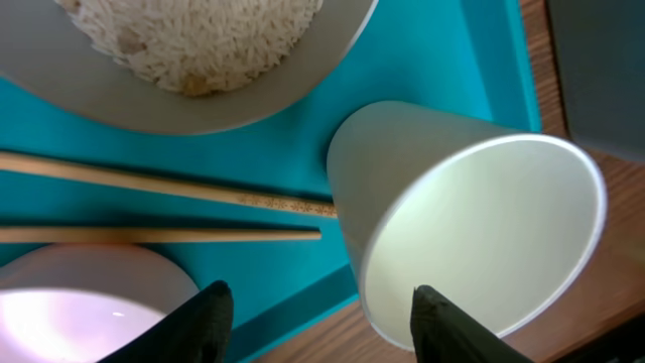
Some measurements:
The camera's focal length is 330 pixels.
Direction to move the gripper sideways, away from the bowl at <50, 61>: right.
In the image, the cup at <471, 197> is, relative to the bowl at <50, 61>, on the right.
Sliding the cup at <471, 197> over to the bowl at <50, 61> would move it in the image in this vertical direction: up.
